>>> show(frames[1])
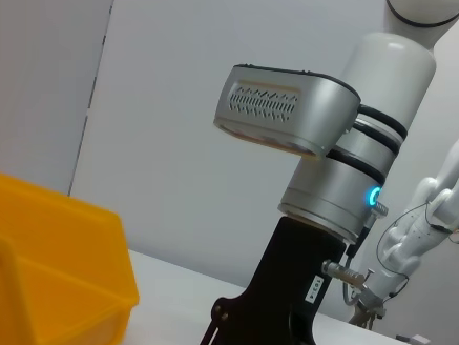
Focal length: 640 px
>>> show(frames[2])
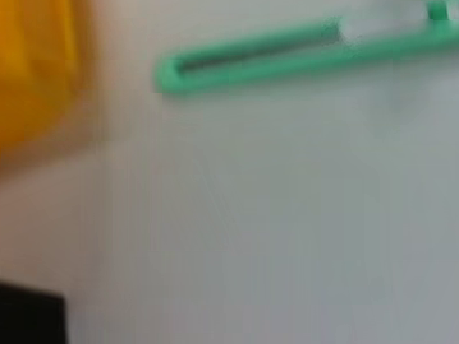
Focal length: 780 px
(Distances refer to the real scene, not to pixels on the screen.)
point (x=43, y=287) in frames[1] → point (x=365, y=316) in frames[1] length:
176 centimetres.
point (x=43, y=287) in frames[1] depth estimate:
51 centimetres.
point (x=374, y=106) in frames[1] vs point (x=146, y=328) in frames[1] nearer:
Point (x=374, y=106) in frames[1].
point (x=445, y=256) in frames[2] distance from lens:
23 centimetres.
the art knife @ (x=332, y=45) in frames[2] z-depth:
26 centimetres.
